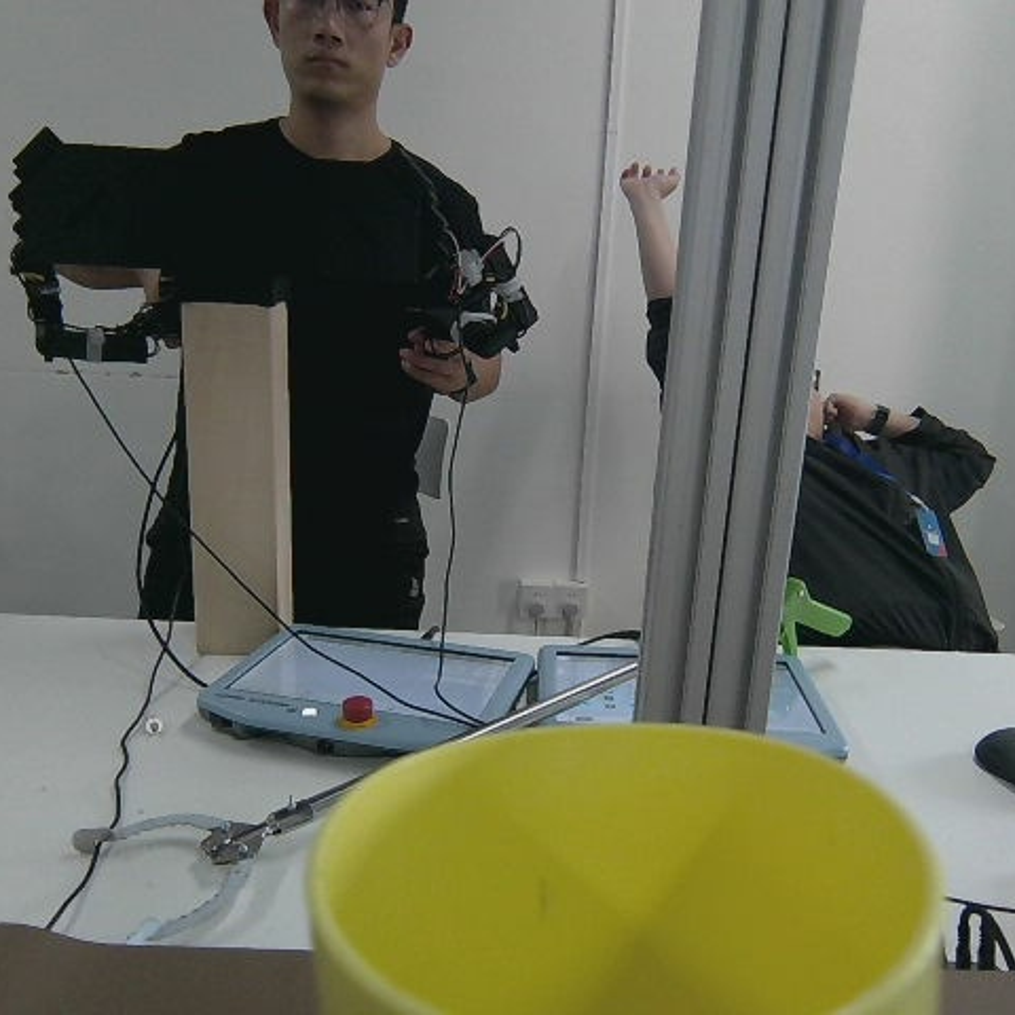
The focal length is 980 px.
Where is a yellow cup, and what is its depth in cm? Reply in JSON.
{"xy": [591, 868], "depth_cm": 13.8}
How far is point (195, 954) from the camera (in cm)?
51.8
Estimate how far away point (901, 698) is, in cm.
110.8
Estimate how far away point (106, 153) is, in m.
0.979
